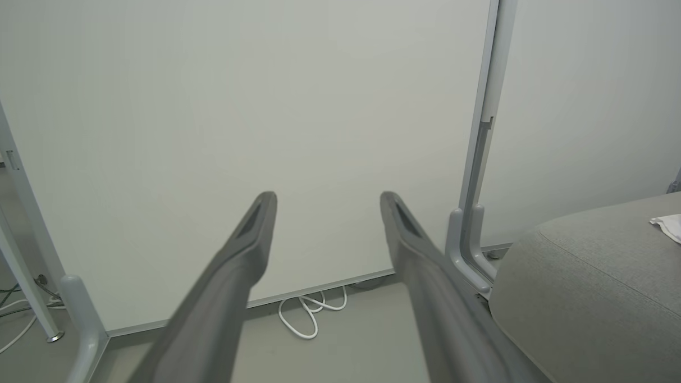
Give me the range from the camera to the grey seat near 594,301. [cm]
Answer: 40 cm.
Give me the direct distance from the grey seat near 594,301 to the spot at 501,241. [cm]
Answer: 55 cm.
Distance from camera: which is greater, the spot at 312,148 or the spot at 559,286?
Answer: The spot at 312,148.
